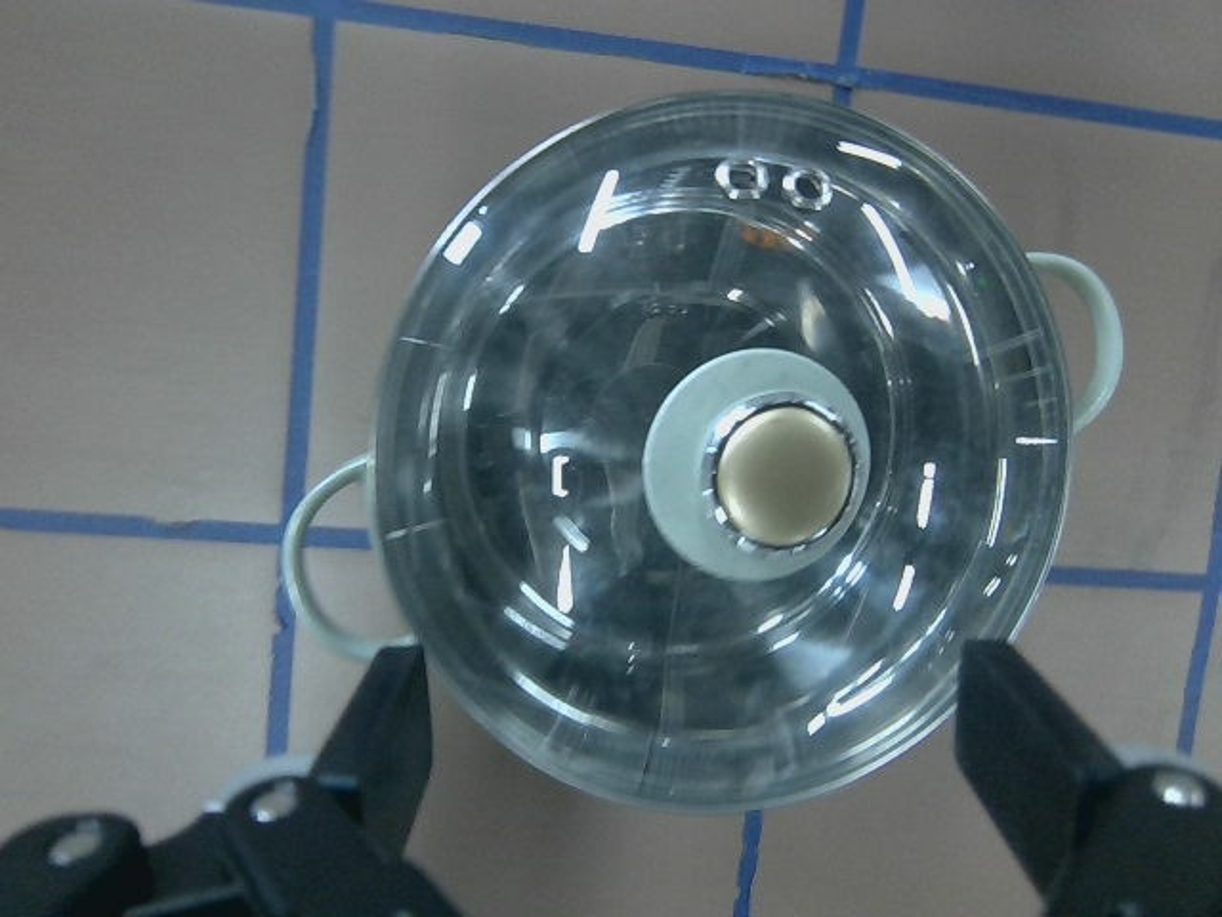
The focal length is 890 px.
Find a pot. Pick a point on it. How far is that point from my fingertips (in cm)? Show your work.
Where the fingertips would meet: pixel (691, 672), depth ~ 15.9 cm
Pot: pixel (715, 463), depth ~ 24.1 cm
Ahead = object depth - fingertip depth = 24.1 - 15.9 = 8.2 cm
Right of the fingertips ~ 1.2 cm
Down from the fingertips ~ -3.7 cm
Distance = sqrt(ahead**2 + right**2 + down**2) = sqrt(8.2**2 + 1.2**2 + (-3.7)**2) = 9.1 cm
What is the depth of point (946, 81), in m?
0.432
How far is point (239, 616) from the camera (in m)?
0.417
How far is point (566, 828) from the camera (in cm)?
44.8
